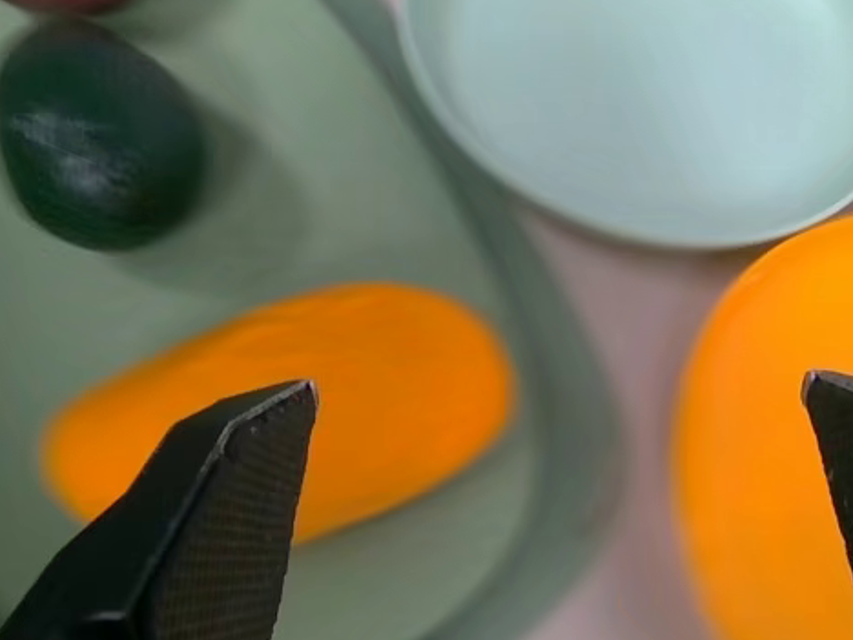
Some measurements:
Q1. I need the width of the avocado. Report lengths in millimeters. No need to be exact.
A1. 63

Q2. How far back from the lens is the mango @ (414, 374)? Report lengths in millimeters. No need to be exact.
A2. 173

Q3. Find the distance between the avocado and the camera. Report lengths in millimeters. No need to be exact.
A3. 189

